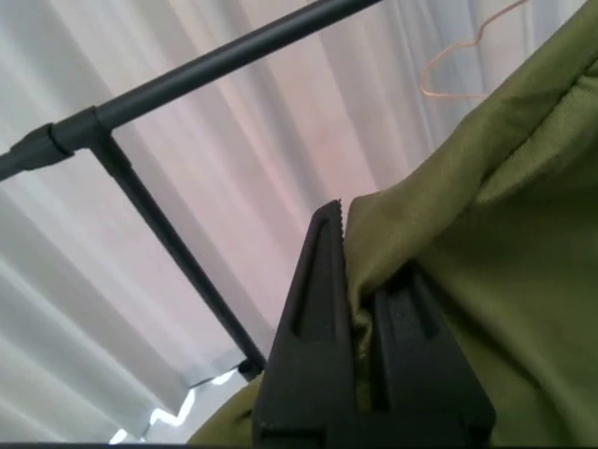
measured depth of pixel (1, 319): 1179 mm
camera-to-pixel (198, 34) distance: 970 mm
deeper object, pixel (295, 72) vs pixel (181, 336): pixel (181, 336)
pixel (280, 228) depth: 1310 mm
